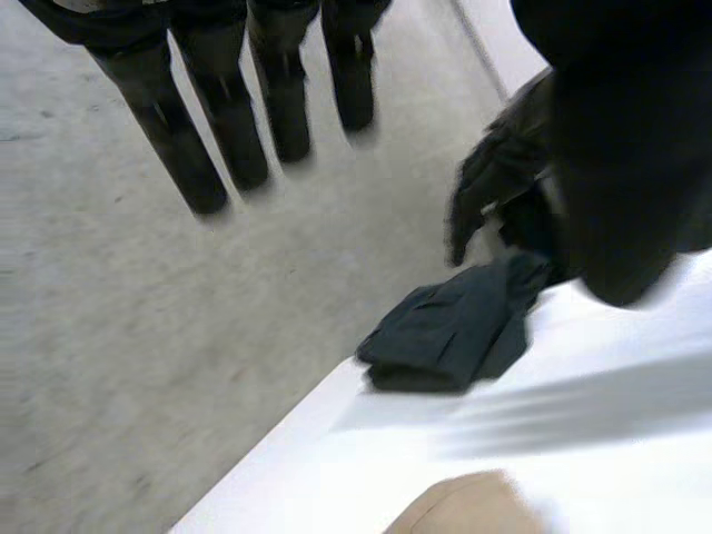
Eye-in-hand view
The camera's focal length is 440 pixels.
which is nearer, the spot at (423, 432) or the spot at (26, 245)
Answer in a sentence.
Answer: Between the spot at (423, 432) and the spot at (26, 245), the lens is nearest to the spot at (423, 432).
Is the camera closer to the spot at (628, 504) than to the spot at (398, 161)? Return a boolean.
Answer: true
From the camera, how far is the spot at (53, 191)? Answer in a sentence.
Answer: Seen from the camera, the spot at (53, 191) lies at a depth of 60.9 cm.
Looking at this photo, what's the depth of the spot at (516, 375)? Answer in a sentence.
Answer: The photo places the spot at (516, 375) at a depth of 45.6 cm.
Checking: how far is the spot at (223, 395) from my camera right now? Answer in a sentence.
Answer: The camera sees the spot at (223, 395) at a depth of 69.3 cm.
